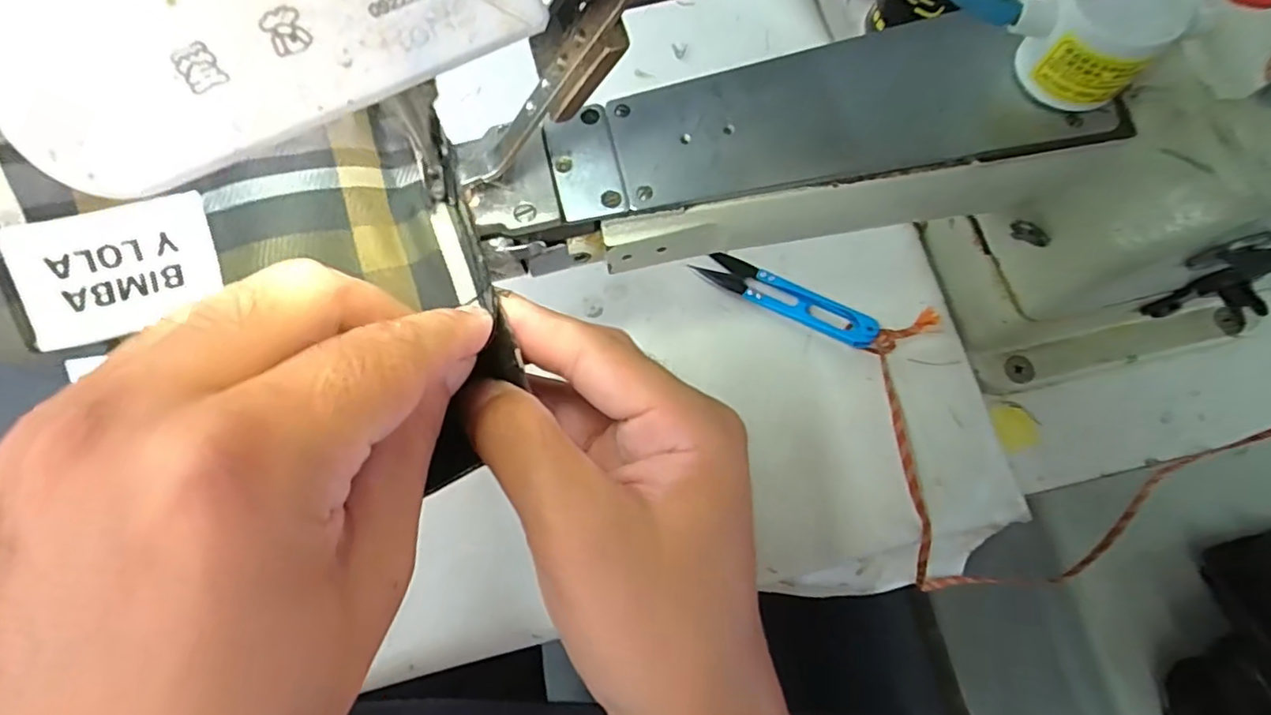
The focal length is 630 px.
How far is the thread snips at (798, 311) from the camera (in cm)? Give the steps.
Edge pixels: (692, 267), (872, 346)
Real span ≈ 10.5 cm
Span in the image = √((872 - 692)² + (346 - 267)²) = 197 px
Distance = focal length × real span / span in the image = 630 × 10.5 / 197 = 33.6 cm
